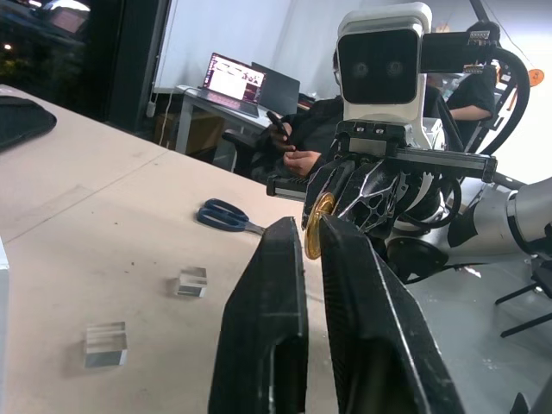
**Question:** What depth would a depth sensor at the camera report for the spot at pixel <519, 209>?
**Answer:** 30.3 centimetres

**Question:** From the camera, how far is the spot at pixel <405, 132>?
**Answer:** 18.3 centimetres

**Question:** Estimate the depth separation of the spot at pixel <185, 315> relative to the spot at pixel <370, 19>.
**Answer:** 17.7 centimetres

